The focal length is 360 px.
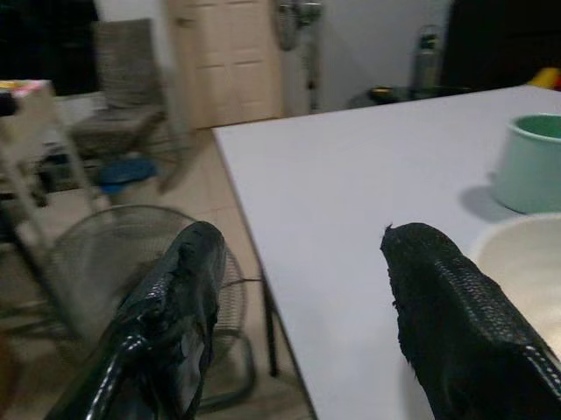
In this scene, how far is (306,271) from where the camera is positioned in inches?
11.92

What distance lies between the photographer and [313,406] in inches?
7.98

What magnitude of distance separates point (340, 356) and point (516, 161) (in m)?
0.247

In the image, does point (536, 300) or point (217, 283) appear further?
point (536, 300)

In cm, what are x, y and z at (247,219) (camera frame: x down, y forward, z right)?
(1.4, 38.3, -3.6)

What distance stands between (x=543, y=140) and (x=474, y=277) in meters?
0.309

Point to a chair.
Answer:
[127, 79]

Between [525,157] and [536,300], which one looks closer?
[536,300]

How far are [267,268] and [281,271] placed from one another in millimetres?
14

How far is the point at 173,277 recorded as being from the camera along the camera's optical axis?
0.069 metres

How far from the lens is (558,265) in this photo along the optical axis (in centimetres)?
21.3

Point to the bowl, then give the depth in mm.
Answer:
(521,263), 213 mm

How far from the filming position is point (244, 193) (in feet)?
1.409

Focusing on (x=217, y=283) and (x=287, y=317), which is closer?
(x=217, y=283)

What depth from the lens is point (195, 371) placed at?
6.9 cm

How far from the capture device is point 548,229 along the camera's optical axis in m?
0.211

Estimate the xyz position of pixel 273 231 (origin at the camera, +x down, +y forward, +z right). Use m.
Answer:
(0.026, 0.357, -0.008)

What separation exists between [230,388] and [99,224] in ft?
1.715

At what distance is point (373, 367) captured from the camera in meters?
0.221
